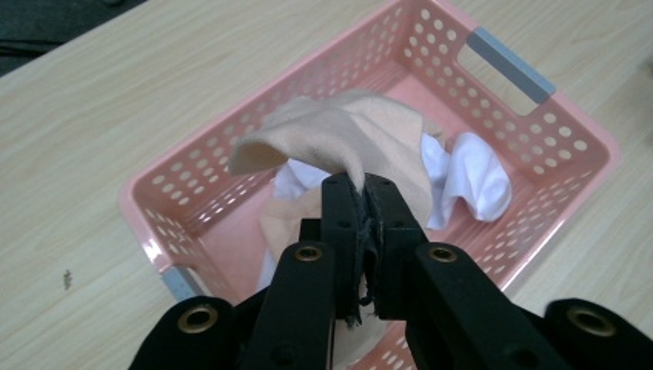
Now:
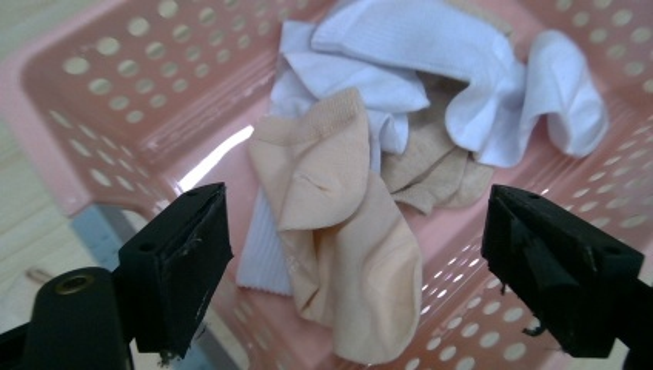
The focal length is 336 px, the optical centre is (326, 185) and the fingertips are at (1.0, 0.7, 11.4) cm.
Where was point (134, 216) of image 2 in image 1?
[192, 271]
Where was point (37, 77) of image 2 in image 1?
[140, 191]
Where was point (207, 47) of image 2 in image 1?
[231, 155]
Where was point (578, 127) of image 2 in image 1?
[489, 200]
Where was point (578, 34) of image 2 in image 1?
[488, 134]
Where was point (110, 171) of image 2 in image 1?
[176, 243]
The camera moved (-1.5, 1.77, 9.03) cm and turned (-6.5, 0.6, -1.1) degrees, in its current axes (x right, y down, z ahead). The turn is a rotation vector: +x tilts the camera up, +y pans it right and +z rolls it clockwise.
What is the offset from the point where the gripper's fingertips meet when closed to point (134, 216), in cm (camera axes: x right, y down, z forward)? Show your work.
Match in image 1: (192, 271)
Lens distortion: small
With the camera's turn undone = (192, 271) rotated by (6.5, -0.6, 1.1) degrees = (190, 229)
Parallax in x = 190 - 134 = 56 px
Pixels from centre = 190 - 326 = -136 px
Depth = (focal length · move right - pixels from centre · move ahead) / parallax = (336 · (-1.5) - (-136) · 9.03) / 56 = (-504 - (-1228.08)) / 56 = 724.08 / 56 = 12.9 cm
Right of the camera = (x - centre x) · depth / focal length = (134 - 326) · 12.9 / 336 = -7.4 cm
Down from the camera = (y - centre y) · depth / focal length = (216 - 185) · 12.9 / 336 = 1.2 cm
From the fingertips = (right, down, depth) - fingertips = (-7.4, 1.2, 12.9) - (1.0, 0.7, 11.4) = (-8.4, 0.5, 1.5) cm
Between the fingers? no
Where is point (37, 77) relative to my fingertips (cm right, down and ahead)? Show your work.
Match in image 1: (140, 191)
Lens distortion: small
With the camera's turn undone = (140, 191) rotated by (6.5, -0.6, 1.1) degrees = (135, 149)
Parallax in x = 135 - 37 = 98 px
Pixels from centre = 135 - 326 = -191 px
Depth = (focal length · move right - pixels from centre · move ahead) / parallax = (336 · (-1.5) - (-191) · 9.03) / 98 = (-504 - (-1724.73)) / 98 = 1220.73 / 98 = 12.5 cm
Right of the camera = (x - centre x) · depth / focal length = (37 - 326) · 12.5 / 336 = -10.8 cm
Down from the camera = (y - centre y) · depth / focal length = (77 - 185) · 12.5 / 336 = -4.0 cm
From the fingertips = (right, down, depth) - fingertips = (-10.8, -4.0, 12.5) - (1.0, 0.7, 11.4) = (-11.8, -4.7, 1.1) cm
Between the fingers? no
